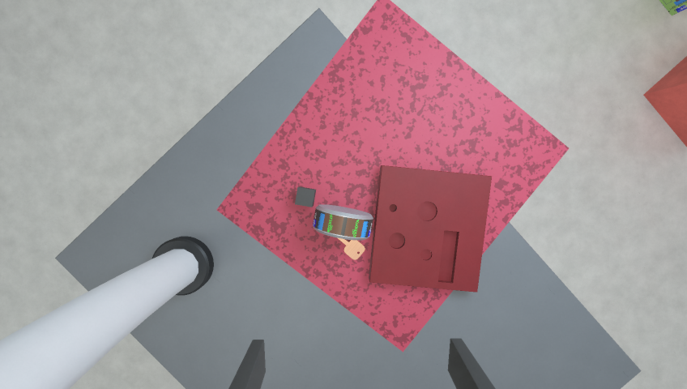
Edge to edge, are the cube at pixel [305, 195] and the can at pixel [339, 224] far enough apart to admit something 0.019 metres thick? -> no
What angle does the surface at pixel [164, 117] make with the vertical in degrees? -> 90°
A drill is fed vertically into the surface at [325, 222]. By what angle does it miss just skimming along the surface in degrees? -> 54°
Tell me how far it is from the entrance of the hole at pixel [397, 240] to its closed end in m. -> 0.007 metres
